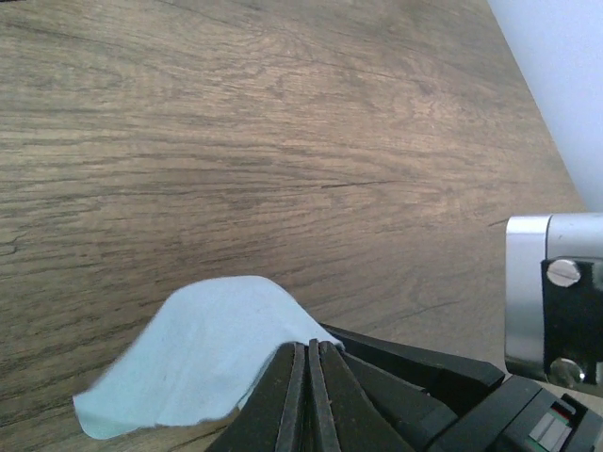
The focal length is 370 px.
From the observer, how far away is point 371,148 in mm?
306

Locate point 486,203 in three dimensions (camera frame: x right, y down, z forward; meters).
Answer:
(0.181, -0.025, 0.367)

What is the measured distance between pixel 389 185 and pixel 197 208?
16.0 cm

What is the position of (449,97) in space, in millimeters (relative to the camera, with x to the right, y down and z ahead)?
(158, -144, 401)

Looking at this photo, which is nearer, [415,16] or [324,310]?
[324,310]

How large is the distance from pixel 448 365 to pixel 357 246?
136 millimetres

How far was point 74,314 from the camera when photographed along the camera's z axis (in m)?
0.16

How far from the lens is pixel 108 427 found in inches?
5.95

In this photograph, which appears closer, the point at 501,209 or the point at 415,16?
the point at 501,209

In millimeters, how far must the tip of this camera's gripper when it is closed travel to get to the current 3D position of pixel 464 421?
49

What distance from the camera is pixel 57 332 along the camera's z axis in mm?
158

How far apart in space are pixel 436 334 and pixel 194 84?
0.24 metres

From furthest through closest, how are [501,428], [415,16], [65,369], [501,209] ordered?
[415,16], [501,209], [65,369], [501,428]

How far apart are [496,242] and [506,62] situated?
0.32 meters

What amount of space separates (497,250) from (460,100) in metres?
0.17

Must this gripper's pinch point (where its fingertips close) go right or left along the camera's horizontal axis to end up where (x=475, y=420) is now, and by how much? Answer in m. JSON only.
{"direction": "right", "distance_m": 0.048}

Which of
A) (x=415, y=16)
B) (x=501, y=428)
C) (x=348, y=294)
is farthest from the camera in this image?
(x=415, y=16)

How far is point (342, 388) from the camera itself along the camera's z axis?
6.6 cm

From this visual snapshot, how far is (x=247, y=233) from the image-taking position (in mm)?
221

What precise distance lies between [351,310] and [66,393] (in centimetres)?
15.8

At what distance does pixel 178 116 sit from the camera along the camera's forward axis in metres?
0.22

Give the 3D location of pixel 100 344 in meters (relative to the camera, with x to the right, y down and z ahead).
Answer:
(-0.092, 0.052, 0.164)

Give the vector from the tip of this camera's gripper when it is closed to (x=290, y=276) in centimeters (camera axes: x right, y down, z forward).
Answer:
(-1.0, -0.6, 13.1)

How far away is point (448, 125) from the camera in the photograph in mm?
380

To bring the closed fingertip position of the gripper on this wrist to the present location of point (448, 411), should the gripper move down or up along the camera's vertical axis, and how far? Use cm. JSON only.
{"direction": "down", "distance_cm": 1.7}

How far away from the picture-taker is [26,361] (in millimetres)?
149

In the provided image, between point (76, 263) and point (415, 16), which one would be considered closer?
point (76, 263)
